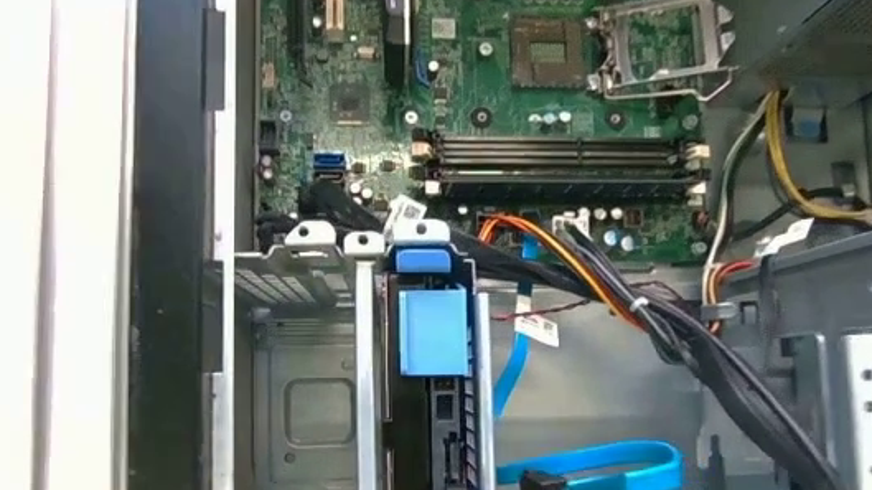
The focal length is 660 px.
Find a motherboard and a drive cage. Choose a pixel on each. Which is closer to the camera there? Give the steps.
Motherboard: pixel (579, 66), depth ~ 36.2 cm
Drive cage: pixel (314, 256), depth ~ 21.6 cm
Depths: 21.6 < 36.2
Answer: drive cage
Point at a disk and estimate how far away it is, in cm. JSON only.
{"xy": [431, 335], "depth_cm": 20.1}
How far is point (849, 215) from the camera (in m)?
0.323
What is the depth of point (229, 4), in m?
0.197
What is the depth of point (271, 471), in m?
0.340
